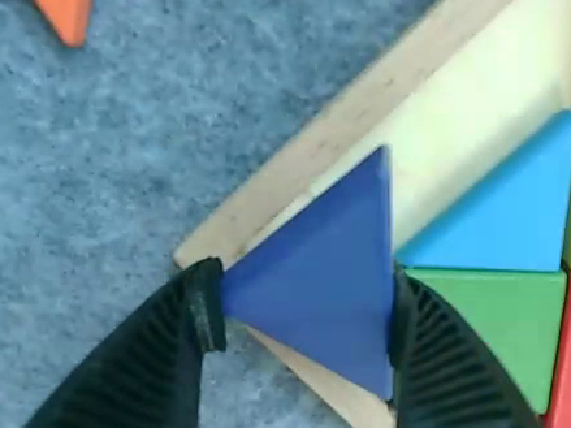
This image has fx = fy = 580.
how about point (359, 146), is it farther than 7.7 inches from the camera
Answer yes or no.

No.

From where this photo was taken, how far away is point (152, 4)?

Approximately 4.8 inches.

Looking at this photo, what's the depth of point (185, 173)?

Approximately 5.2 inches.

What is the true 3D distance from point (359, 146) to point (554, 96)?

Approximately 1.6 inches.

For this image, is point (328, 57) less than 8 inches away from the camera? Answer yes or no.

Yes.

